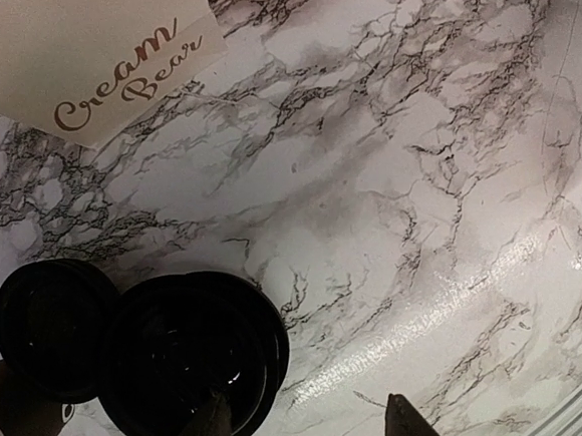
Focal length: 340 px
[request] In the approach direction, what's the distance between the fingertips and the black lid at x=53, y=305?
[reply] 7.4 centimeters ahead.
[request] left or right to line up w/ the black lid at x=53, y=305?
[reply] Pretty sure it's left.
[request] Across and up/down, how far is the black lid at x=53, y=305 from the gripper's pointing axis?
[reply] It's 15.8 centimeters to the left and 2.2 centimeters down in the gripper's frame.
